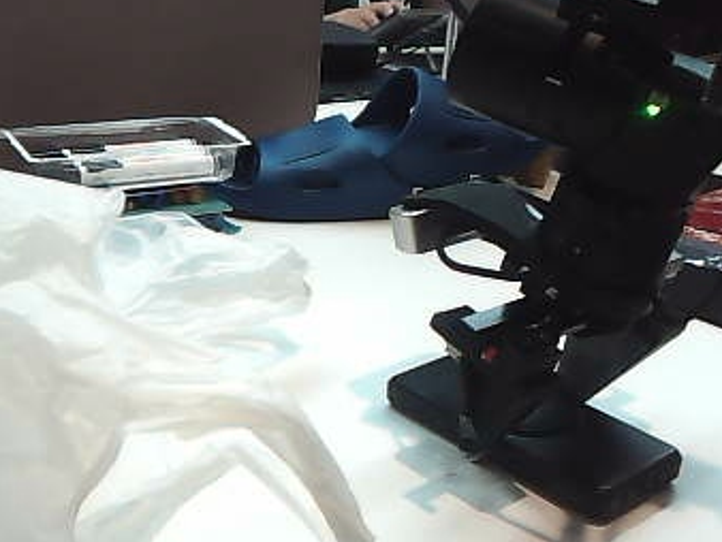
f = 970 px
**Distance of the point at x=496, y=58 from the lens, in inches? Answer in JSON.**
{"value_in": 16.5}

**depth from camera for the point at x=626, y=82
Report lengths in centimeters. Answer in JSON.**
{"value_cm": 40.2}

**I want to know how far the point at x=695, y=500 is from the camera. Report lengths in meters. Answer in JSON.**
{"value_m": 0.480}

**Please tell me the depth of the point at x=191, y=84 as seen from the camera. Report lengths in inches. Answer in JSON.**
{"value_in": 35.3}

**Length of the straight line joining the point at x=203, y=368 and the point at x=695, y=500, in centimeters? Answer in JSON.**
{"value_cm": 29.3}

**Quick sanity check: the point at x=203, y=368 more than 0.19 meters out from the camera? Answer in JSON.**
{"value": true}

